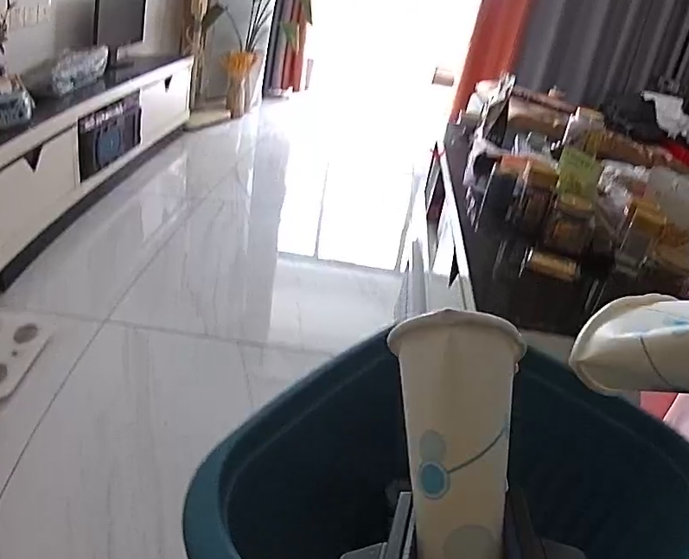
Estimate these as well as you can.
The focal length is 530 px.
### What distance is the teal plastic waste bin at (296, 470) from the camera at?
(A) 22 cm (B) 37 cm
(A)

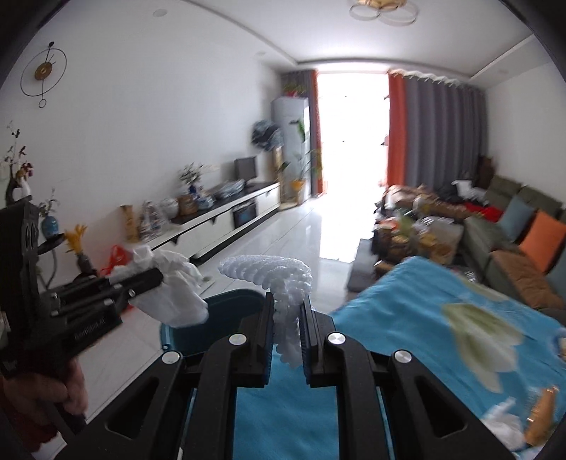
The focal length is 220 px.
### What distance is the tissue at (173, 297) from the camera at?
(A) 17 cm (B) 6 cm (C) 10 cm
(A)

